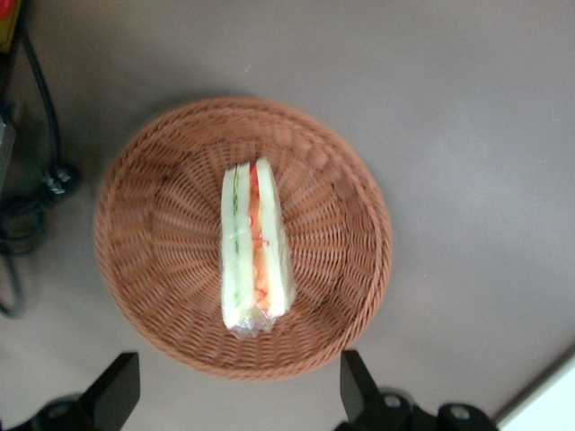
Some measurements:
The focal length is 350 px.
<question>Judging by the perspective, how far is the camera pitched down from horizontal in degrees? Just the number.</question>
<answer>75</answer>
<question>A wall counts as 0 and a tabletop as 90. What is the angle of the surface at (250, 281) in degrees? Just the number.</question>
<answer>49</answer>
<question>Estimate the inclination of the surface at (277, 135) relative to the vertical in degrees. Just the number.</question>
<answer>32</answer>
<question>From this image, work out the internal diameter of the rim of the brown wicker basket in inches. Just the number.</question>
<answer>10.6</answer>
